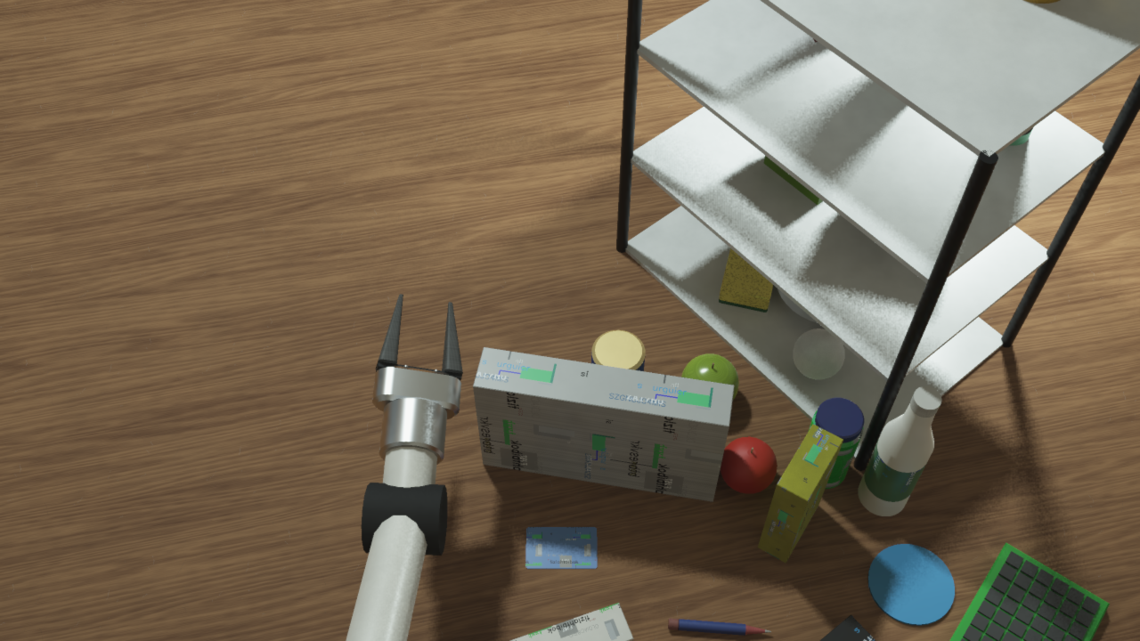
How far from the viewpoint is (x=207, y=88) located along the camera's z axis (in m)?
1.891

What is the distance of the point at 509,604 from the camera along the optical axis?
1.395m

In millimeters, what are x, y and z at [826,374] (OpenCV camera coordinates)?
(331, 69, 1529)

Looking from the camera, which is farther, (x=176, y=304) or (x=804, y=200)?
(x=176, y=304)

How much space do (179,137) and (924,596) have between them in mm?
1263

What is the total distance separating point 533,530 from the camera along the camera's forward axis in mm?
1449

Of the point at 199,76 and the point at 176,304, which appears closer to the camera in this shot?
the point at 176,304

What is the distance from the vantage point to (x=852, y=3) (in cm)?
115.3

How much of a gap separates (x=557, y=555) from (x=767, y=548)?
25.3cm

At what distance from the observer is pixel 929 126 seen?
131.5 cm

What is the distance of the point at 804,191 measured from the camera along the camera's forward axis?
1500mm

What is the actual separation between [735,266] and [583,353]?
0.798 feet

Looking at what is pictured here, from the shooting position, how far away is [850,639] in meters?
1.342

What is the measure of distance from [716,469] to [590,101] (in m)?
0.718

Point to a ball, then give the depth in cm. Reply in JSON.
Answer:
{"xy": [818, 354], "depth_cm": 151.7}

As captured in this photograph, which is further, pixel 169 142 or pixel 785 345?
pixel 169 142

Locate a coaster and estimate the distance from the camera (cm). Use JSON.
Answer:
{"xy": [911, 584], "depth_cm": 140.5}

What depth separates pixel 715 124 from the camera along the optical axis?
157.7 centimetres

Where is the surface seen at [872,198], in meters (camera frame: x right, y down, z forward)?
(0.320, -0.130, 1.256)
